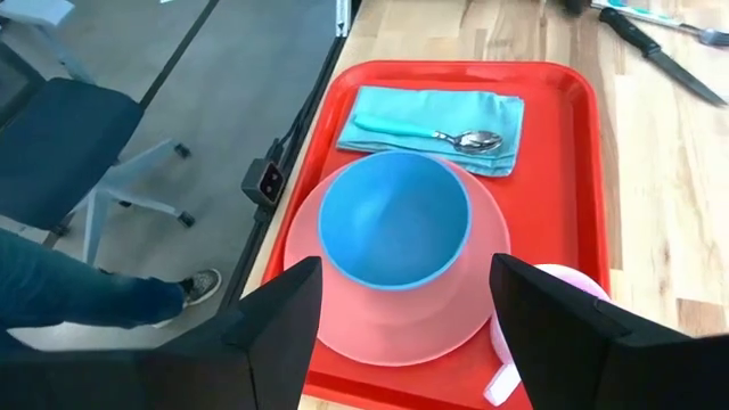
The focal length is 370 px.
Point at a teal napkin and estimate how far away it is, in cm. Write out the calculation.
Position in the image: (451, 112)
Edges: (351, 110), (519, 139)
Apparent span = sqrt((519 - 351)**2 + (139 - 110)**2) = 170 px
Actual span ~ 23.4 cm
Depth = focal length * actual span / apparent span = 370 * 23.4 / 170 = 50.9 cm
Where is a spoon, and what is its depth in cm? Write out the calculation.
Position in the image: (474, 141)
Edges: (357, 125), (499, 145)
Apparent span = sqrt((499 - 357)**2 + (145 - 125)**2) = 143 px
Actual span ~ 19.1 cm
Depth = focal length * actual span / apparent span = 370 * 19.1 / 143 = 49.4 cm
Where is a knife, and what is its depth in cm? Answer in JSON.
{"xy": [629, 32], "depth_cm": 51.6}
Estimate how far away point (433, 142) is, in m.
0.482
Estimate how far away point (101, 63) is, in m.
2.293
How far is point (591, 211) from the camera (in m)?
0.394
